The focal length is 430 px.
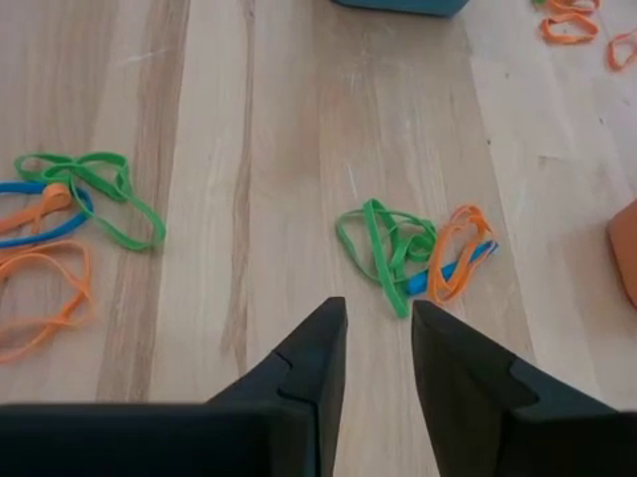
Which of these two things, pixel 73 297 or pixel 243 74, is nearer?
pixel 73 297

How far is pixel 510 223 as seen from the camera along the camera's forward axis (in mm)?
312

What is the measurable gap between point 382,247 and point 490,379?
0.700ft

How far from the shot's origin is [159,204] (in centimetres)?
25.5

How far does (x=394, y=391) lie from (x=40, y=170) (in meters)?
0.23

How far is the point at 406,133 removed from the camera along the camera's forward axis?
321 millimetres

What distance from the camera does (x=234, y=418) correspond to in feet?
0.11

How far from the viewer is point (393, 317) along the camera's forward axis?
0.26 metres

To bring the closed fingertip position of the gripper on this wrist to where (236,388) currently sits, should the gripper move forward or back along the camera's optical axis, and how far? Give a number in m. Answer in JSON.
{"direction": "back", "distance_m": 0.046}

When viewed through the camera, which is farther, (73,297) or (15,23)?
(15,23)

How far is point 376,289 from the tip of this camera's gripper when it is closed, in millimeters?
160

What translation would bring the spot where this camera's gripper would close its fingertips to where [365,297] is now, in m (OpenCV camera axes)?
(0.013, 0.017, 0.154)

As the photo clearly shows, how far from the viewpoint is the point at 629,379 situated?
0.935 ft

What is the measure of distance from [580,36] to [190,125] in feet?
1.33

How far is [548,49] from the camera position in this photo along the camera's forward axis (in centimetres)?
40.6

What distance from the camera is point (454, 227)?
29.2 centimetres

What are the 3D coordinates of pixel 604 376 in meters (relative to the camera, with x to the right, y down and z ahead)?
(0.195, 0.095, 0.281)

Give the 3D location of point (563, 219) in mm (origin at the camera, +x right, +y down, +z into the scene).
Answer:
(192, -15, 326)

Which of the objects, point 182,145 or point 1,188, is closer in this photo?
point 1,188

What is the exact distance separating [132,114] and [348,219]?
0.493 ft

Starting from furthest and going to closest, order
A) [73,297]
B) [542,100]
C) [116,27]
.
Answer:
[542,100], [116,27], [73,297]

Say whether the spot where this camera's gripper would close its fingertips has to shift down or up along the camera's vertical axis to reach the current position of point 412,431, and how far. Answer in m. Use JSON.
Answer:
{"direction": "down", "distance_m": 0.090}

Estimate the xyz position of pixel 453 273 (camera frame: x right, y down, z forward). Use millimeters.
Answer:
(88, 23, 277)

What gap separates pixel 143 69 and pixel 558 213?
0.32m

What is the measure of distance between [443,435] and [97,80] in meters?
0.29

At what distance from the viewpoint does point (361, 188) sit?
292mm

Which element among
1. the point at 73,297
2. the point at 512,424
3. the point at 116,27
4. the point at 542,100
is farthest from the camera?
the point at 542,100
